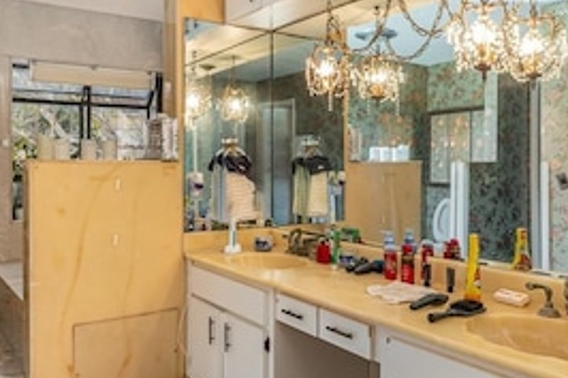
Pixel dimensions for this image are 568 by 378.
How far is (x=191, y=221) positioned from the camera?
3.17m

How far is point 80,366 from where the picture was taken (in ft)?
9.45

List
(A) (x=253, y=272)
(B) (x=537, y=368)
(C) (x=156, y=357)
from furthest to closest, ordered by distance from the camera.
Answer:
(C) (x=156, y=357)
(A) (x=253, y=272)
(B) (x=537, y=368)

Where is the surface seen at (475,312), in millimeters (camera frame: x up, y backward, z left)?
(-411, -1854, -645)

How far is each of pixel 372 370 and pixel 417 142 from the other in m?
1.13

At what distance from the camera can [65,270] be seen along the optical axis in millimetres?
2806

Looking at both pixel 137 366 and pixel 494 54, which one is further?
pixel 137 366

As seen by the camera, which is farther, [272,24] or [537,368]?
[272,24]

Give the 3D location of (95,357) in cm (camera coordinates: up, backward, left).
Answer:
(-86, -291, 97)

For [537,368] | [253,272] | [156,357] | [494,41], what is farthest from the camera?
[156,357]

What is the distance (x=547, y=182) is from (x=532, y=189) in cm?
6

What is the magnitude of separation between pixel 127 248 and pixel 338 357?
4.03 ft

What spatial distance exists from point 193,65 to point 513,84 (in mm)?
1745

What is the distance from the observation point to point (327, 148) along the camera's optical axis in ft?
9.93

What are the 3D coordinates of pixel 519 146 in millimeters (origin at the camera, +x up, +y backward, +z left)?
(171, -2108, -921)

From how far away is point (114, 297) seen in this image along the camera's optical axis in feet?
9.64

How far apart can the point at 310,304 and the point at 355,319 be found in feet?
0.87

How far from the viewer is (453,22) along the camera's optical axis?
2195 mm

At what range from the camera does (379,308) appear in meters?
1.95

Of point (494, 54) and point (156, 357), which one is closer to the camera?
point (494, 54)

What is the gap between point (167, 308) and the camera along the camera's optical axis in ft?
10.2

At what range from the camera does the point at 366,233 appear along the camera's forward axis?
2.85m

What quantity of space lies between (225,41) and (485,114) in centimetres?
162
